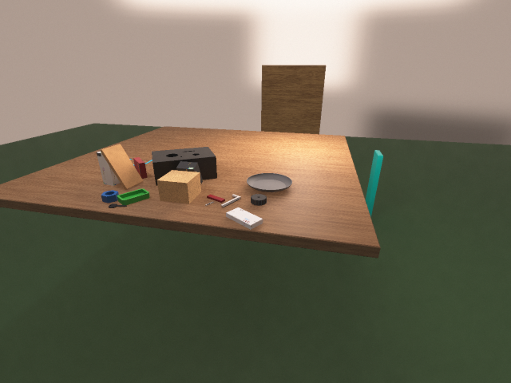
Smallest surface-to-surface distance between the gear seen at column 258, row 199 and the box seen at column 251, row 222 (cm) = 5.4cm
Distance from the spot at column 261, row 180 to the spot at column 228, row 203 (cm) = 19.6cm
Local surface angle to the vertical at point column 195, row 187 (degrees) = 0 degrees
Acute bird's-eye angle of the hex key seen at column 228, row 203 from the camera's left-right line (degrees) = 51 degrees
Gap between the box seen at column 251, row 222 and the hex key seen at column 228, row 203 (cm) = 4.2cm
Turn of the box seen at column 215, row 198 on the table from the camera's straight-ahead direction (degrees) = 55 degrees
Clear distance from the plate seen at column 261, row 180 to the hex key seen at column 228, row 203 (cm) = 5.6cm
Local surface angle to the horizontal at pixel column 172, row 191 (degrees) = 90 degrees
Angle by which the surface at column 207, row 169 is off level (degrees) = 90 degrees
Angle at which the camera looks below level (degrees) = 24 degrees
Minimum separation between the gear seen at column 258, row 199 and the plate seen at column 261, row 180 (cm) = 2.6cm
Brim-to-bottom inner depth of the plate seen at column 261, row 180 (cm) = 1.6cm
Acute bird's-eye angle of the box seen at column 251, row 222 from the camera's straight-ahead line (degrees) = 46 degrees
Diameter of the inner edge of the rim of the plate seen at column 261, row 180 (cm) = 14.1cm
